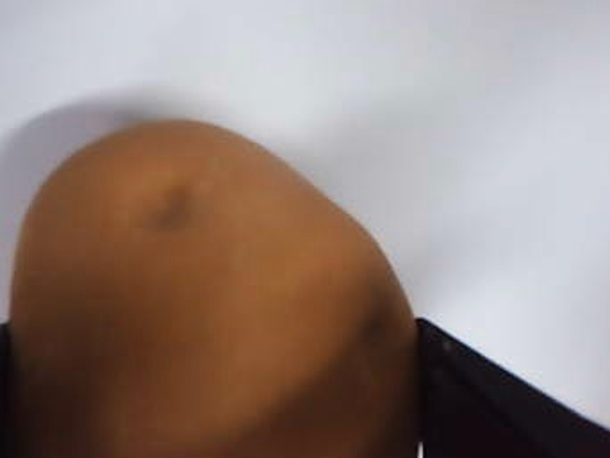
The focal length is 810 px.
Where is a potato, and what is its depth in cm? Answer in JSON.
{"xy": [213, 403], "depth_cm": 10.6}
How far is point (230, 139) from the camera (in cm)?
15.1
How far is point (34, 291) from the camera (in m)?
0.123
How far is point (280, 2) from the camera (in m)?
0.168
